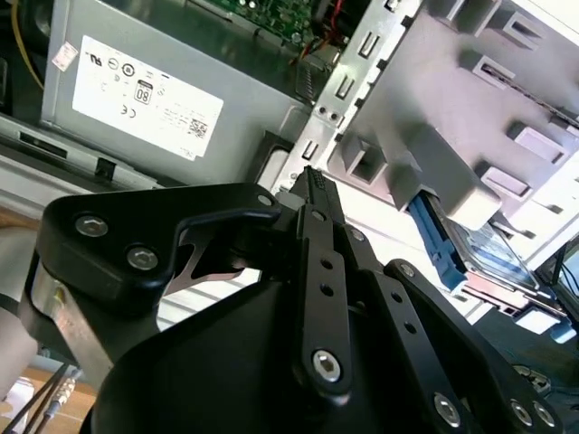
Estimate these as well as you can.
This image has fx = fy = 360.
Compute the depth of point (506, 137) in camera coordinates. 351 mm
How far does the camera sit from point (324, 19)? 175 mm
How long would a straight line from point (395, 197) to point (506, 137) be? 120 mm
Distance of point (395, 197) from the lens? 375 mm
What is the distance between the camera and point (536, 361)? 1752 mm
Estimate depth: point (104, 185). 213 mm
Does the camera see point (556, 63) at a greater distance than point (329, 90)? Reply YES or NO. YES
